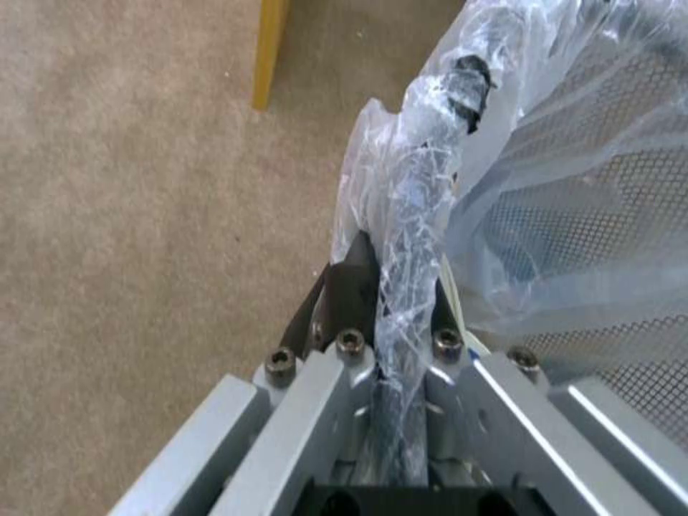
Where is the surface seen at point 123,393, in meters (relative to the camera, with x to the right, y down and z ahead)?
(-0.239, 0.111, 0.374)

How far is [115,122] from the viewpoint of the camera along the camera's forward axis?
0.51 m

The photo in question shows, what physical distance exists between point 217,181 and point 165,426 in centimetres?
26.4

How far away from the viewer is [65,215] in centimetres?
43.1

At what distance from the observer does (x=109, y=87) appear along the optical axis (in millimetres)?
526

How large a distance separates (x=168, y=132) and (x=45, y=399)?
30.8 centimetres

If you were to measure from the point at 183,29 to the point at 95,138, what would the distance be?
0.777 feet

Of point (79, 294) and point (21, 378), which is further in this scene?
point (79, 294)

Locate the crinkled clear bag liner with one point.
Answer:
(416, 186)

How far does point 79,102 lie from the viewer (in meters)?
0.50

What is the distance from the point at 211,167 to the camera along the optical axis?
1.723ft

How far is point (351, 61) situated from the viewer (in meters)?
0.74

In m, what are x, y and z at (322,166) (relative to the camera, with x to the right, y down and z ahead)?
(-0.038, -0.114, 0.587)

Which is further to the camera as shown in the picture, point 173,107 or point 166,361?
point 173,107

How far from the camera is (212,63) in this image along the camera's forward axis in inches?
24.04

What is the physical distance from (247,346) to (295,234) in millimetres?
146

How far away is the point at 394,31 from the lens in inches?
32.91

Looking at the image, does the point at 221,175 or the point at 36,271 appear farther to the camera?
the point at 221,175
